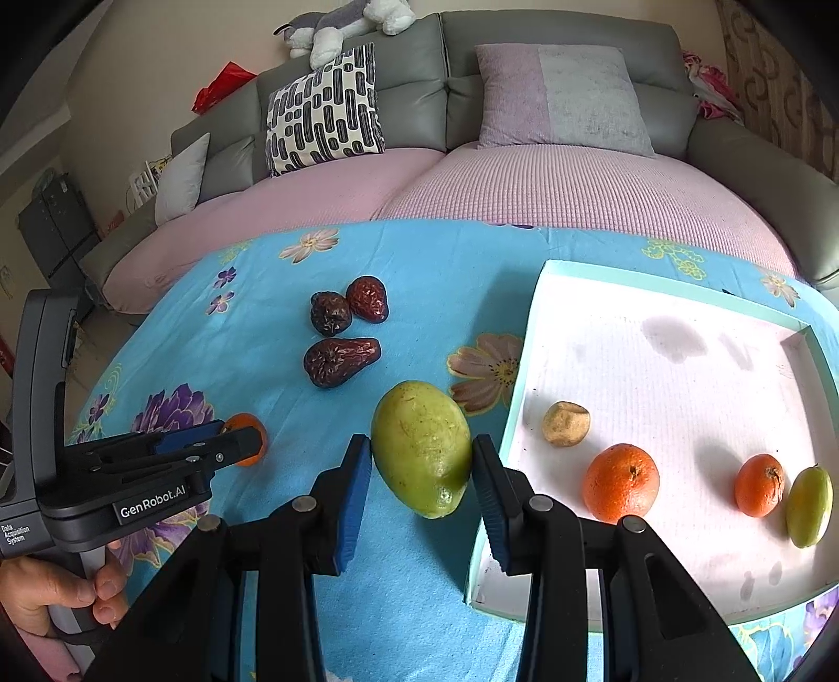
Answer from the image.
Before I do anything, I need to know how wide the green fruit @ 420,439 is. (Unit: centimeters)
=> 3.5cm
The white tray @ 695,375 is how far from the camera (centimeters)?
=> 16.1cm
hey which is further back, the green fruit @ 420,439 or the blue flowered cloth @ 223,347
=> the blue flowered cloth
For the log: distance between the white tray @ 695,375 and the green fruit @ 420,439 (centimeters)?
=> 20.0cm
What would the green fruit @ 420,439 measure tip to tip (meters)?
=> 0.049m
